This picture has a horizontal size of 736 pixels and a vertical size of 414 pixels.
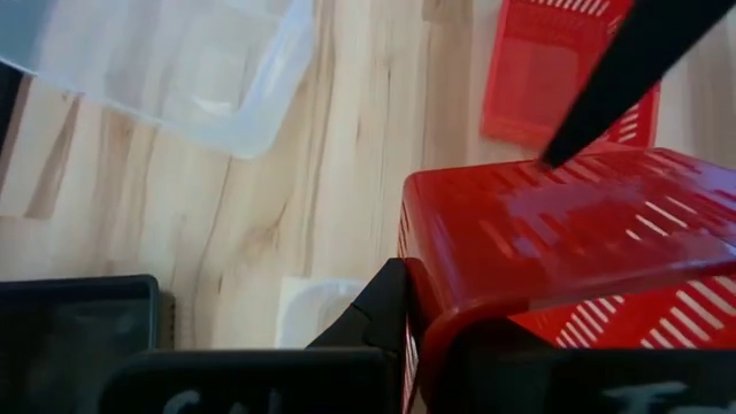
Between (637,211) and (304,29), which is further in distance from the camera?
(304,29)

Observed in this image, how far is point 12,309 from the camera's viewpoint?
0.26m

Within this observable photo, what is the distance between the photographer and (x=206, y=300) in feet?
0.87

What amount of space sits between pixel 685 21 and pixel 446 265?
0.05 meters

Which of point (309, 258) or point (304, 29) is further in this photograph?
point (304, 29)

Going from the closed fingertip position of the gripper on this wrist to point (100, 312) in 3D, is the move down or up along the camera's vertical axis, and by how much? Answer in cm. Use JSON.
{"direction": "down", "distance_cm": 5.2}

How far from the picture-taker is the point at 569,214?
8.5 cm

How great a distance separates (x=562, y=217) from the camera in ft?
0.28

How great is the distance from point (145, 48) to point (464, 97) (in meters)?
0.26

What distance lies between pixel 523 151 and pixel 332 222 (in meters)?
0.16

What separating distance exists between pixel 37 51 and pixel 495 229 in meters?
0.38

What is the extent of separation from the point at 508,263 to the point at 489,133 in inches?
9.22

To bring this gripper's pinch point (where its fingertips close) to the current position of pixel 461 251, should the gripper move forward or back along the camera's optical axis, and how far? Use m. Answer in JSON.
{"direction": "back", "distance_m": 0.035}

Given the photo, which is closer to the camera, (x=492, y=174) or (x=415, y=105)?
(x=492, y=174)

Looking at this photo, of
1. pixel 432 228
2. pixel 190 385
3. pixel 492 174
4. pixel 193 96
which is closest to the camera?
pixel 190 385

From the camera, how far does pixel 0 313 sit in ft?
0.84

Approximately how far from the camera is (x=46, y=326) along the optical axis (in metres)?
0.26

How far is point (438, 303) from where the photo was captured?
2.75 inches

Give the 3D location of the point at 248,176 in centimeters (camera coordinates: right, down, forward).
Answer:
(-9.3, -2.6, 28.2)

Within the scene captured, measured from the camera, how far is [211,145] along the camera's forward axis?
11.21 inches

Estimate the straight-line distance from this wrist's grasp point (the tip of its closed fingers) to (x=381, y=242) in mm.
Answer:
166

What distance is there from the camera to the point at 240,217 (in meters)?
0.28

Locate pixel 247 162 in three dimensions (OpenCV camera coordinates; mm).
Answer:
(-94, -37, 283)

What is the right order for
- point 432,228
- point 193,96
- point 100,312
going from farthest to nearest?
1. point 193,96
2. point 100,312
3. point 432,228

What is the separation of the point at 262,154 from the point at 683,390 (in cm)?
28.0

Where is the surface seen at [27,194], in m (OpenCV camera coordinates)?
(-0.258, -0.012, 0.275)

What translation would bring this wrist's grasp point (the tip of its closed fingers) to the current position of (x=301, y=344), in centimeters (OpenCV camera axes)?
(-5.9, 7.5, 15.4)
